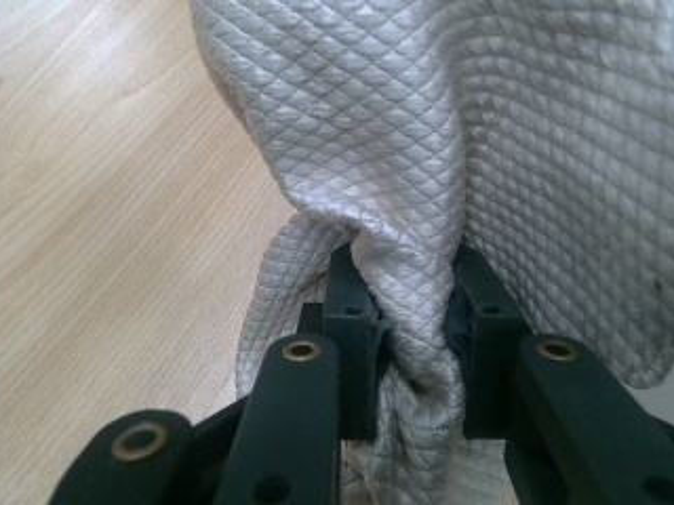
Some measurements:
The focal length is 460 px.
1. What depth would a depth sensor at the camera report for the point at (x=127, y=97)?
approximately 19.0 centimeters
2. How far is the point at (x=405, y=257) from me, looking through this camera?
approximately 8.5 centimeters
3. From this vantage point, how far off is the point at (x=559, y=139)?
approximately 7.6 centimeters
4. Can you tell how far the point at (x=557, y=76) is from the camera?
approximately 7.2 centimeters
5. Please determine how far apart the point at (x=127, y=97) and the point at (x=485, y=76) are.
approximately 16.0 centimeters
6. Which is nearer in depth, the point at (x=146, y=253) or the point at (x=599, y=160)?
the point at (x=599, y=160)
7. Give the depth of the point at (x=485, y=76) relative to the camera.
approximately 8.1 centimeters
